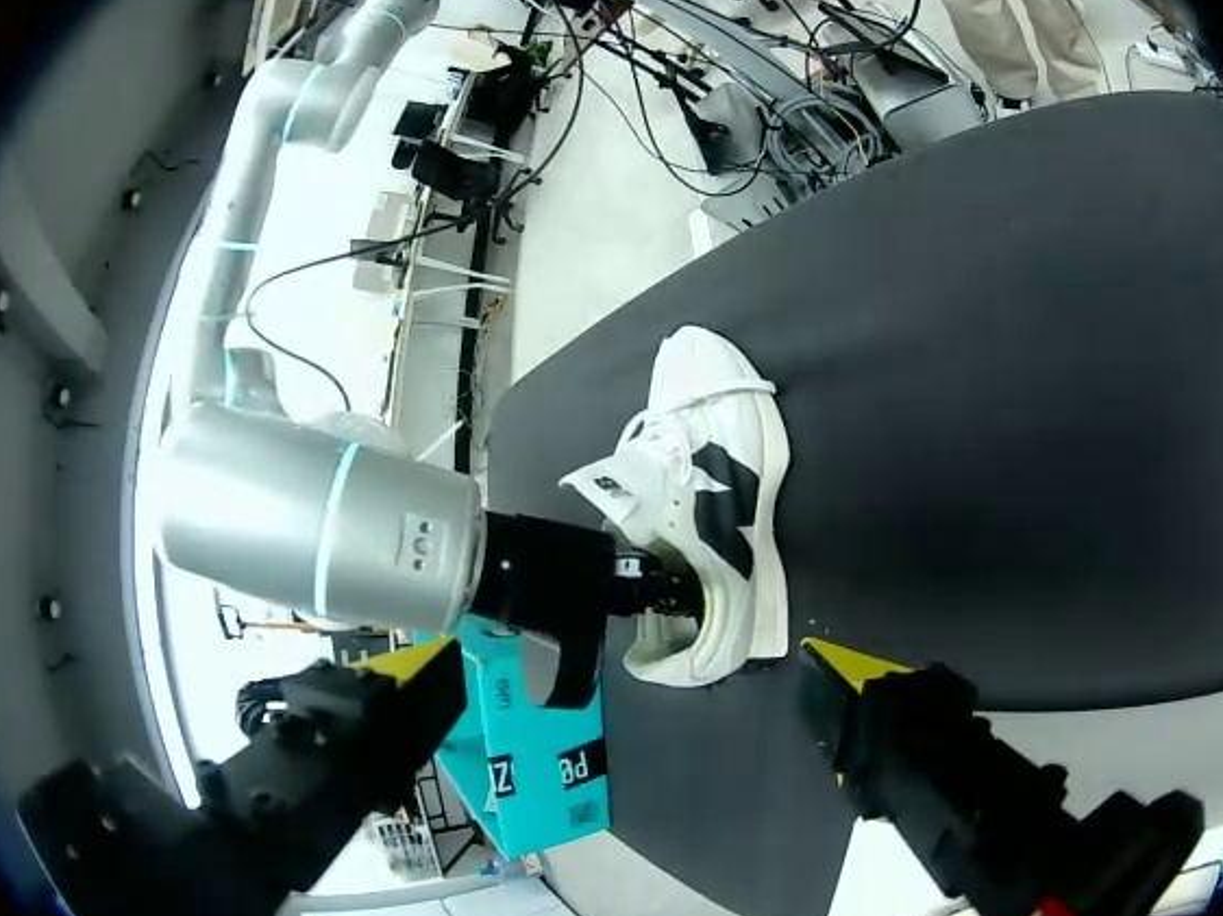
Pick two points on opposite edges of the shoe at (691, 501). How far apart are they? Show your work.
Actual size ≈ 23.3 cm
Opposite edges: (651, 387), (746, 658)
Apparent size = √((746 − 651)² + (658 − 387)²) = 287 px
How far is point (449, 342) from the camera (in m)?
3.347
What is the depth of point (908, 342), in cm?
25.9
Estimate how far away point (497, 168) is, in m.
3.133
